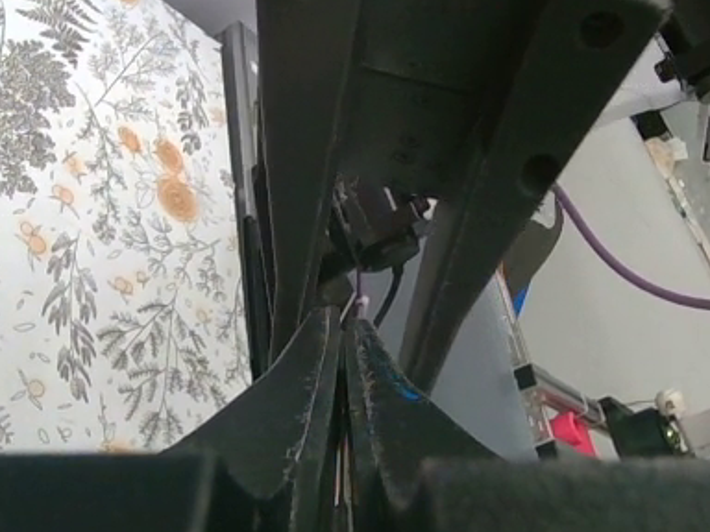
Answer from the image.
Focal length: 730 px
**is pixel <527, 204> closer than 9 cm to the camera
(A) No
(B) Yes**
A

**Please tell me the depth of pixel <448, 427> as seen from the camera.
(A) 8.8 cm
(B) 5.0 cm
(C) 2.8 cm
(D) 15.5 cm**
A

**What's the depth to pixel <226, 425>?
(A) 1.8 cm
(B) 18.6 cm
(C) 4.0 cm
(D) 8.6 cm**
D

**Could you check if pixel <631, 453> is closer to the camera than 200 cm?
(A) No
(B) Yes**
B

